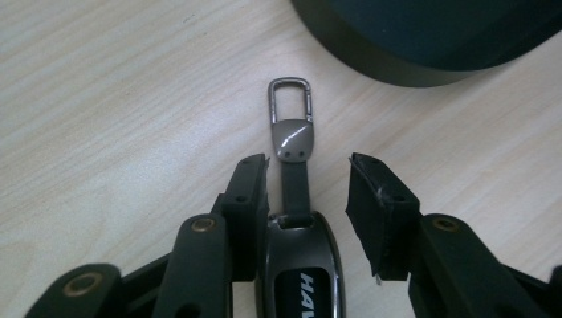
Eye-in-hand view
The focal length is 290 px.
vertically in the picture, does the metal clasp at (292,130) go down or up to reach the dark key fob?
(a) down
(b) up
a

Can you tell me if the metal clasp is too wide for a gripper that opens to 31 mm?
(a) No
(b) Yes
a

